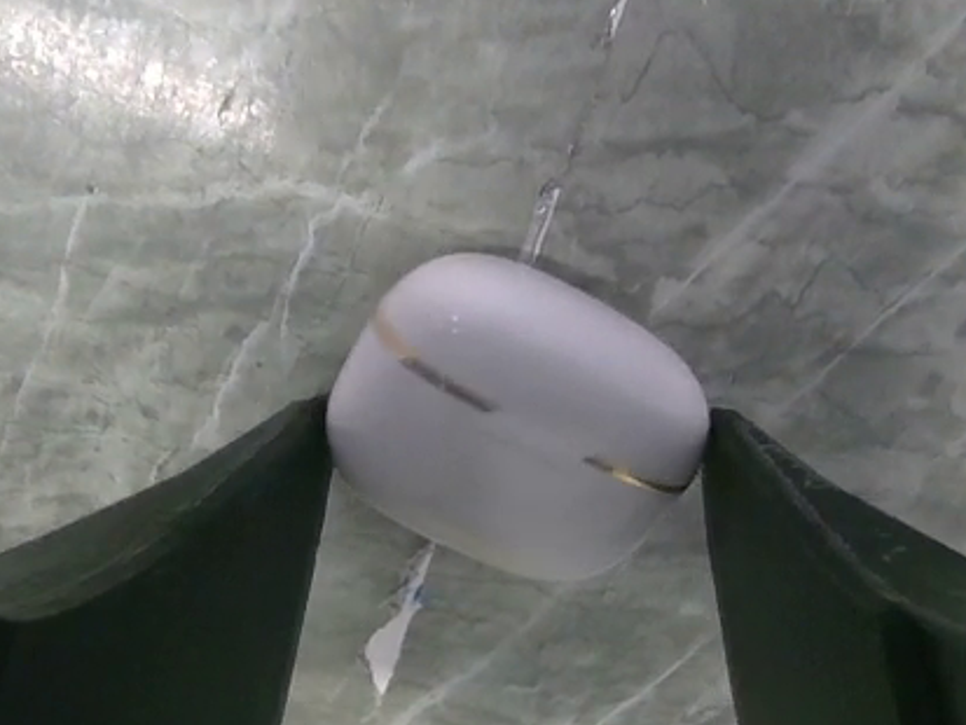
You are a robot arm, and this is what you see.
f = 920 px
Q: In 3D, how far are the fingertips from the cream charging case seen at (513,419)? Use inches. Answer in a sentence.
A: Distance from the claw tips to the cream charging case is estimated at 0.9 in.
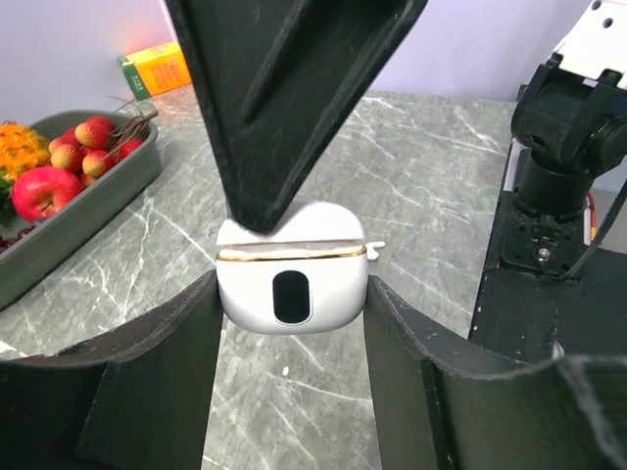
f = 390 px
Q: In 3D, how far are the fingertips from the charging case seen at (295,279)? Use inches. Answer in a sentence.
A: Distance from the claw tips to the charging case is estimated at 0.9 in.
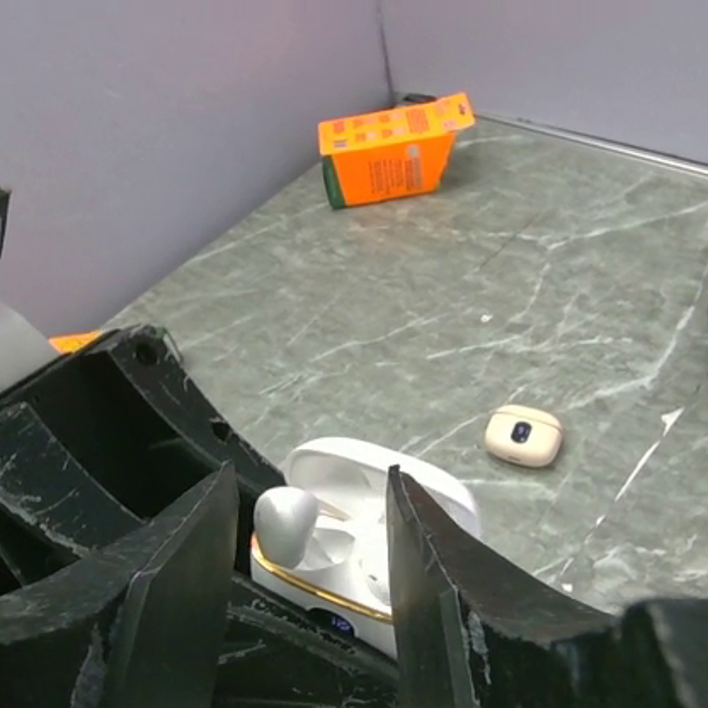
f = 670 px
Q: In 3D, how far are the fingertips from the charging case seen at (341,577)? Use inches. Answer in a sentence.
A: Distance from the claw tips to the charging case is estimated at 1.0 in.
